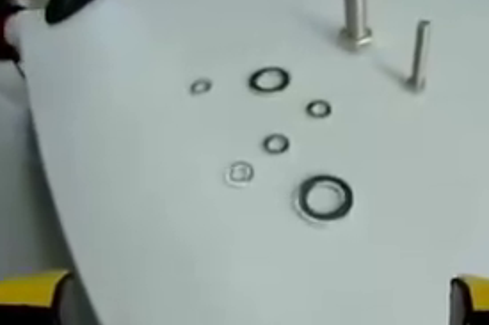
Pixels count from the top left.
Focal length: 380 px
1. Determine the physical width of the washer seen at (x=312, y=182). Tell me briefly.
Edge to edge, the washer seen at (x=312, y=182) spans 35 millimeters.
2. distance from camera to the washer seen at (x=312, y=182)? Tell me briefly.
In camera coordinates, the washer seen at (x=312, y=182) has a depth of 234 millimeters.
